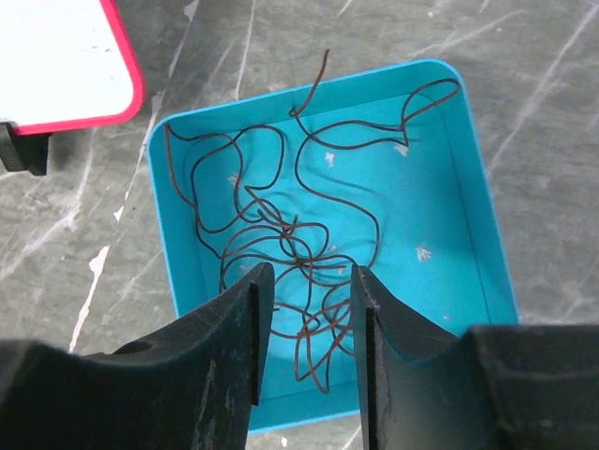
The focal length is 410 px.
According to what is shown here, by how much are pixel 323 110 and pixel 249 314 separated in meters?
0.20

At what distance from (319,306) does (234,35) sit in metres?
0.20

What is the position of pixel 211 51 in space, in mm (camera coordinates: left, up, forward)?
(63, 126, 297)

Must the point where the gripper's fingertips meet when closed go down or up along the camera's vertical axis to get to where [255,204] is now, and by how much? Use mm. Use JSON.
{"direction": "up", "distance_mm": 32}

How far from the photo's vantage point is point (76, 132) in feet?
1.00

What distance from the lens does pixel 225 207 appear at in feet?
0.93

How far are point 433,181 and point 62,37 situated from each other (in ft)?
0.78

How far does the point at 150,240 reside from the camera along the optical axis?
0.29 m

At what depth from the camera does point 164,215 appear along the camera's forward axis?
0.775 ft

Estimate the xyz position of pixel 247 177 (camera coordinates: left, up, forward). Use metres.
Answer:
(0.035, 0.033, 0.284)

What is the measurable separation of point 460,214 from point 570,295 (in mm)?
92

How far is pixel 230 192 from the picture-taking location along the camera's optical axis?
28.4 centimetres

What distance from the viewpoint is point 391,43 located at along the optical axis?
28.3 cm

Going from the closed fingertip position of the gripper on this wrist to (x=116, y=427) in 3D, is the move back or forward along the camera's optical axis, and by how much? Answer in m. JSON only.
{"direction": "back", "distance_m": 0.101}

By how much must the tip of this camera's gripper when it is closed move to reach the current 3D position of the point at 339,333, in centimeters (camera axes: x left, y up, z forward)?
(-2.2, -5.4, 12.2)

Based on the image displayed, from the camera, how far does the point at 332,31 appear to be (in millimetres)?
288

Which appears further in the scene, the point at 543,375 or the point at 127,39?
the point at 127,39

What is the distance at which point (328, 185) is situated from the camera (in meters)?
0.28

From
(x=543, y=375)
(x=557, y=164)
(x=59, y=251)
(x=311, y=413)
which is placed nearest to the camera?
(x=543, y=375)

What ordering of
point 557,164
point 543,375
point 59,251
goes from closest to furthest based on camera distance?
1. point 543,375
2. point 557,164
3. point 59,251

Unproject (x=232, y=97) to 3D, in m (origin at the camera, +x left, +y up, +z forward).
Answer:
(0.047, 0.091, 0.293)

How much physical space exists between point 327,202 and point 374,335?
198mm

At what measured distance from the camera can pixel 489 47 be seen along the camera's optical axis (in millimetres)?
275

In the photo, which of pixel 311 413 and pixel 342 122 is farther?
pixel 342 122

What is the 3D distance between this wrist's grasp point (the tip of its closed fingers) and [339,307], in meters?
0.13

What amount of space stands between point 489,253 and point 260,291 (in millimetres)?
164
